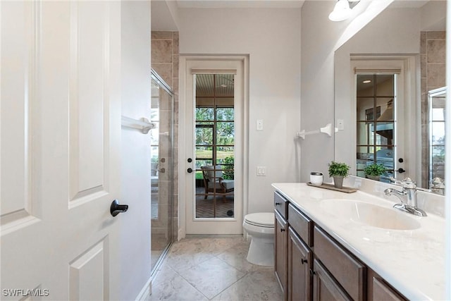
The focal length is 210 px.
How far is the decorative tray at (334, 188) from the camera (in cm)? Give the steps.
Opposite edges: (307, 182), (356, 191)
Physical size ≈ 39.3 cm
Size in pixels = sqrt((356 - 307)^2 + (191 - 182)^2) = 50 px
Distance from the camera = focal length * physical size / size in pixels = 210 * 39.3 / 50 = 165.1 cm
